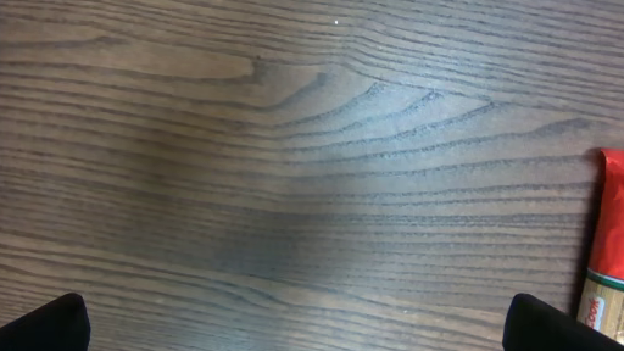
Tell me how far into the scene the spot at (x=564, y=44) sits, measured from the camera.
Approximately 22.0 cm.
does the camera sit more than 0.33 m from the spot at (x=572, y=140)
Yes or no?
No.
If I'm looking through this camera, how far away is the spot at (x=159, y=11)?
21.0 cm, roughly.
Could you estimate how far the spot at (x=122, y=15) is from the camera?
The depth is 20.9 cm.
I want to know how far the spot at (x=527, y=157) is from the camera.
Looks like 22.8 cm.
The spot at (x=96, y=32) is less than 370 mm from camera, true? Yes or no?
Yes.
